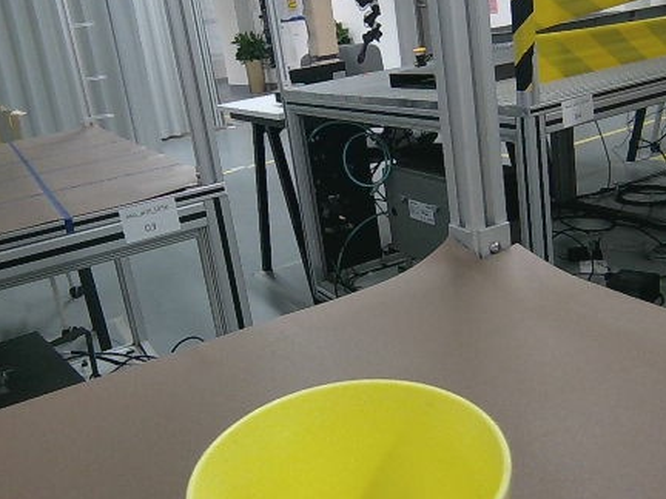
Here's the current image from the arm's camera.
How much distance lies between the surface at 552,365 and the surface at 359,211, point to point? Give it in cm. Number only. 224.6
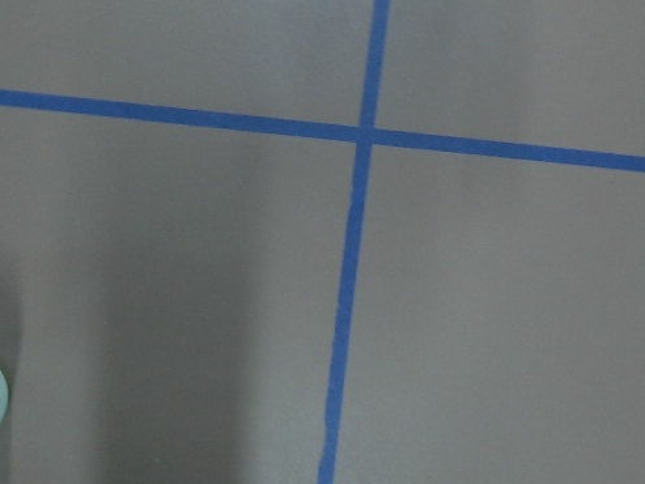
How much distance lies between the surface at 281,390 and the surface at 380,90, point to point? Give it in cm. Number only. 19.9
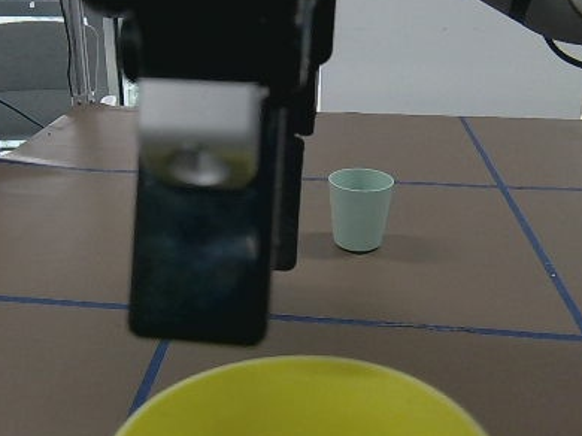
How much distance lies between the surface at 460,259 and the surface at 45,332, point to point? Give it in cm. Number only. 47.0
